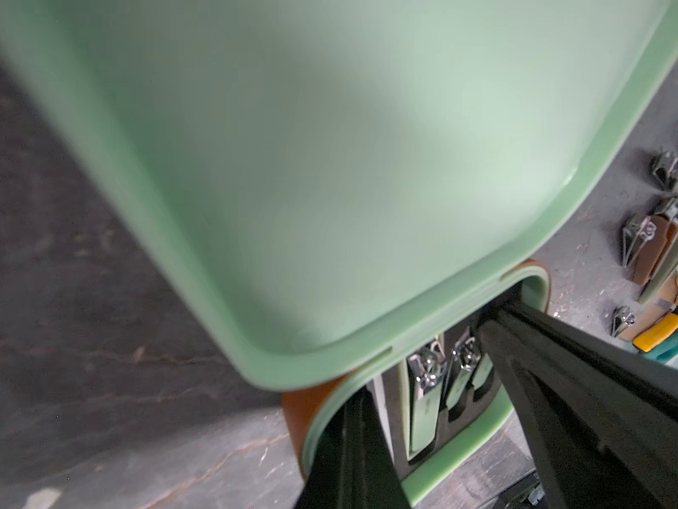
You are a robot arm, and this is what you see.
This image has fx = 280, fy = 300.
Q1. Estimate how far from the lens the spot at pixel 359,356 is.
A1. 76 mm

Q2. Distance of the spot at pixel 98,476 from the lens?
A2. 75 mm

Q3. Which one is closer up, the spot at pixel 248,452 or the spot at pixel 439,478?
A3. the spot at pixel 248,452

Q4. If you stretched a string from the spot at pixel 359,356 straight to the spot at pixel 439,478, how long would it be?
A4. 110 mm

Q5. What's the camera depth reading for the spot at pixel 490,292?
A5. 88 mm

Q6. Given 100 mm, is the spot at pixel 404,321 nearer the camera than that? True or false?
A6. true

